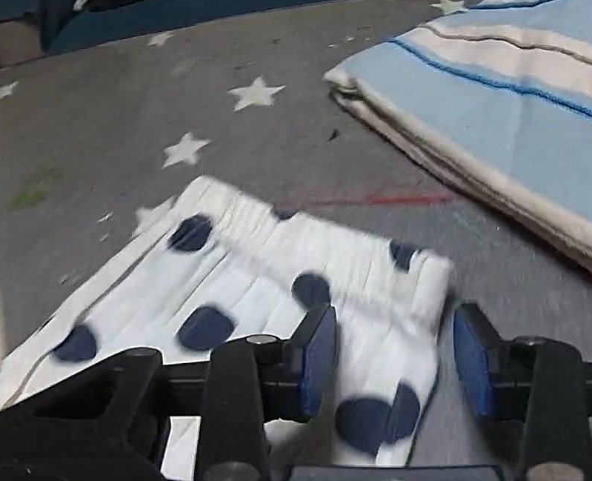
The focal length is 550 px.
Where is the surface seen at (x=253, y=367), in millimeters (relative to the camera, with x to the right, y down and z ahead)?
(-7, 21, 88)

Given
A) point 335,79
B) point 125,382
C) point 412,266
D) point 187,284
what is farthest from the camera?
point 335,79

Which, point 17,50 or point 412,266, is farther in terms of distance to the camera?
point 17,50

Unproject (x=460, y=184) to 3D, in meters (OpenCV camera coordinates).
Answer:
(0.064, -0.021, 0.209)

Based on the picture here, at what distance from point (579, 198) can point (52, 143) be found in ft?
0.94

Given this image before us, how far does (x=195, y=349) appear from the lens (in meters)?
0.18

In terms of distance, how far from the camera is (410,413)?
151 mm

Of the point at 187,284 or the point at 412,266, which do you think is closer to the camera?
the point at 412,266

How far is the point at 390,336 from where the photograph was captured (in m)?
0.17

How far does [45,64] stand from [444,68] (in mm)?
324

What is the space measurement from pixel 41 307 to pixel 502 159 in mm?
199

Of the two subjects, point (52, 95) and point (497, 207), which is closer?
point (497, 207)

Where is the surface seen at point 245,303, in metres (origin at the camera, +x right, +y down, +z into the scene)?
(-0.018, 0.022, 0.190)

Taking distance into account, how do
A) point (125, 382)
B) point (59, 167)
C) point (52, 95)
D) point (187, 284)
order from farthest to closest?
point (52, 95) > point (59, 167) > point (187, 284) > point (125, 382)

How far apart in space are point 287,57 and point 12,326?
20.9cm

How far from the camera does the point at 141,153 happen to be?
0.28 metres

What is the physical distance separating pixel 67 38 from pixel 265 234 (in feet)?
4.26

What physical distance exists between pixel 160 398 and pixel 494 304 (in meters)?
0.13

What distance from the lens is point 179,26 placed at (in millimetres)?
1169

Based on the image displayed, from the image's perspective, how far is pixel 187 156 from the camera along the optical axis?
0.27 metres

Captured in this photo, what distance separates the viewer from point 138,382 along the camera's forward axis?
0.265 ft

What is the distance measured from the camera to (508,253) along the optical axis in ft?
0.62

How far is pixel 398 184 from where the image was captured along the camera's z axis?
0.22 meters
